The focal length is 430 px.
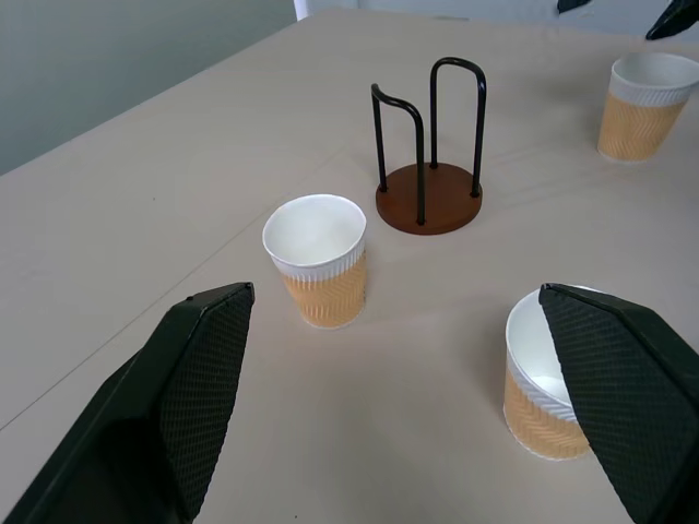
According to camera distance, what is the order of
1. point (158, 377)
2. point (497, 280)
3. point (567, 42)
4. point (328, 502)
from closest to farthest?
point (158, 377) < point (328, 502) < point (497, 280) < point (567, 42)

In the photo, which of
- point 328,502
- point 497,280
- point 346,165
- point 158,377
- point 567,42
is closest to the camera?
point 158,377

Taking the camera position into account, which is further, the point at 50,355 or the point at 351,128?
the point at 351,128

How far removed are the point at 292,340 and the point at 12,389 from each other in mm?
235

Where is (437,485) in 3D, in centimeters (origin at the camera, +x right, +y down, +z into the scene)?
(5.2, 13.2, 25.6)

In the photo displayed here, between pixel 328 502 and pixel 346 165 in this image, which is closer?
pixel 328 502

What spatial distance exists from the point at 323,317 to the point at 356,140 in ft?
0.93

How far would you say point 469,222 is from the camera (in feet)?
1.31

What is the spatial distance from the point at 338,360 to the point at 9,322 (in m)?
0.33

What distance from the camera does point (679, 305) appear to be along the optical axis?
1.014 feet

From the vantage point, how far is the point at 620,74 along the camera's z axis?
403 mm

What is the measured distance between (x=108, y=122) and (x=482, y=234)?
64.0 centimetres

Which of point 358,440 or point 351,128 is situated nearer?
point 358,440

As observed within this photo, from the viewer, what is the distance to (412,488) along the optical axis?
0.26m

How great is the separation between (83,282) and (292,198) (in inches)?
8.92

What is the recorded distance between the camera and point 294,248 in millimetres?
318

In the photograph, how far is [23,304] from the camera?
1.382 ft

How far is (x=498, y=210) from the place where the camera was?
409 millimetres

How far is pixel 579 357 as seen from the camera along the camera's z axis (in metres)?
0.09

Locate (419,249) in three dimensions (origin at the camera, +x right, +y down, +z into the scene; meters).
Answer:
(0.063, -0.013, 0.389)

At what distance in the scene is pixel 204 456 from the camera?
73 mm

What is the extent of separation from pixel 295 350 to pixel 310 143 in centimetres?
30.0

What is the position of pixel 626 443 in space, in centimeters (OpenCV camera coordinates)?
(4.7, 3.1, 7.2)
